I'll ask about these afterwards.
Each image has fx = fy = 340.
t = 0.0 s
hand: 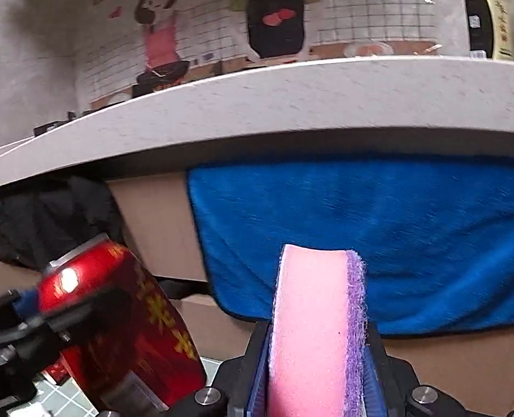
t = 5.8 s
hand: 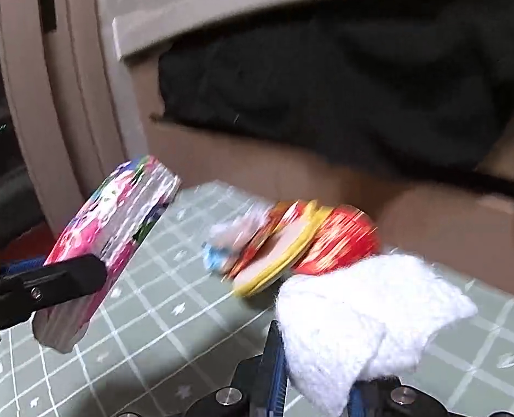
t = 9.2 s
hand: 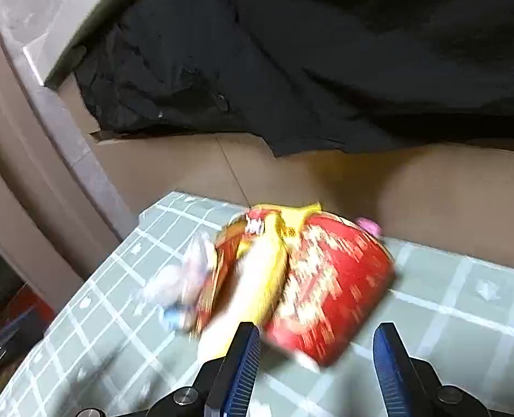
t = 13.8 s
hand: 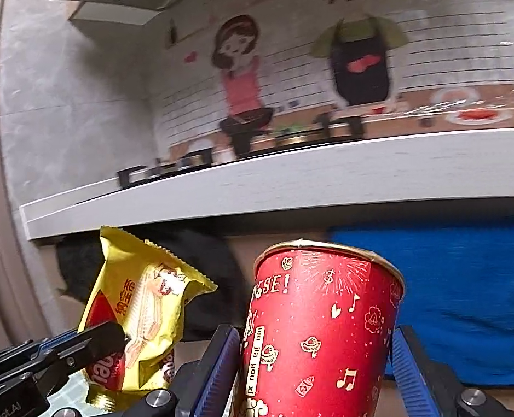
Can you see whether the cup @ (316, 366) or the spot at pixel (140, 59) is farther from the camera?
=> The spot at pixel (140, 59)
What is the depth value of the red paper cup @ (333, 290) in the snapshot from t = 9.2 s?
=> 180 mm
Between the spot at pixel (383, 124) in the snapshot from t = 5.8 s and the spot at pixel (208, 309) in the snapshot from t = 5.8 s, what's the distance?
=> 254 mm
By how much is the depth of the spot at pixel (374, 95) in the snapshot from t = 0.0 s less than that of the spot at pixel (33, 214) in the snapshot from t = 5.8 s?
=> 819 mm
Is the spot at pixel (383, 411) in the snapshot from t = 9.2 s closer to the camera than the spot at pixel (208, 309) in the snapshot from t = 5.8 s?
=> Yes
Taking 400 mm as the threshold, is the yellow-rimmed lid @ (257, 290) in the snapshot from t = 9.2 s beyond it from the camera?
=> No
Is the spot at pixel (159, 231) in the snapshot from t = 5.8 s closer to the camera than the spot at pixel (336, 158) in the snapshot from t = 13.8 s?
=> No
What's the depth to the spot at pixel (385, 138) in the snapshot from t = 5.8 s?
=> 300 mm
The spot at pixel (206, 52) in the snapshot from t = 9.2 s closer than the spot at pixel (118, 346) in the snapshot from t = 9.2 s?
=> Yes
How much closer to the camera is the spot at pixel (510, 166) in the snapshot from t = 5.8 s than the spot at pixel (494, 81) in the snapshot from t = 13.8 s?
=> 393 mm
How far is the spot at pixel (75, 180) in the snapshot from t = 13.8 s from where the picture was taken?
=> 1017 mm
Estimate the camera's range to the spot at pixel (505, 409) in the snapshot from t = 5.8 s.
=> 163 mm
